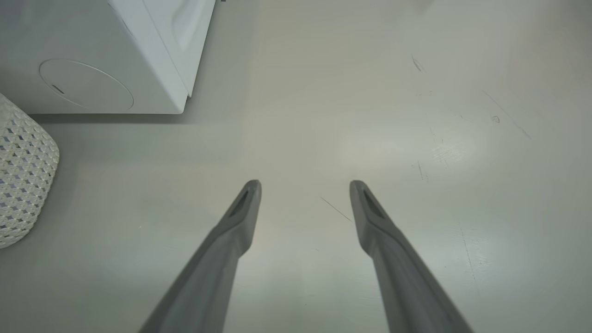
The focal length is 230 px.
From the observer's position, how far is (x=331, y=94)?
0.441 metres

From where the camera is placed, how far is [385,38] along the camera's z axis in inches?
20.62

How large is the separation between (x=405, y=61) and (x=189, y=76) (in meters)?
0.446

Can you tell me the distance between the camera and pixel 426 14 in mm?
576

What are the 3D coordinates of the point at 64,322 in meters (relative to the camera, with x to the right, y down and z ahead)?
(-0.280, 0.173, 0.263)

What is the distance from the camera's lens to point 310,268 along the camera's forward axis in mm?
306

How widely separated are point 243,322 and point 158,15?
400 mm

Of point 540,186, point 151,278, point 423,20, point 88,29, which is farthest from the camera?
point 423,20

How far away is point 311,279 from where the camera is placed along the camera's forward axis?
0.300 m

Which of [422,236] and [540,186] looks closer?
[422,236]

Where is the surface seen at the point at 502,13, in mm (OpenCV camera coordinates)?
(607, -488, 611)

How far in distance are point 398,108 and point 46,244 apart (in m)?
0.607

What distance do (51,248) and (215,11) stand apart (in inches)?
22.44

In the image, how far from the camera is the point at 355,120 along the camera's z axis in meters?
0.418

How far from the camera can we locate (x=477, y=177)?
0.380m

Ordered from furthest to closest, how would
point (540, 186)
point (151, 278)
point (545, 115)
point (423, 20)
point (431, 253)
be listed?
point (423, 20)
point (545, 115)
point (540, 186)
point (431, 253)
point (151, 278)

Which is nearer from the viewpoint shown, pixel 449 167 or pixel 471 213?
pixel 471 213

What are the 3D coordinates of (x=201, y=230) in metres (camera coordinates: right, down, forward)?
(-0.129, 0.067, 0.319)

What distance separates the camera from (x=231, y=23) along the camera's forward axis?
20.19 inches

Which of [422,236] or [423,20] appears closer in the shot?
[422,236]

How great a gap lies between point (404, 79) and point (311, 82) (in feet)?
0.661

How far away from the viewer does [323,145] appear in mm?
390

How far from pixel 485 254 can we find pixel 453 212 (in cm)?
7.3
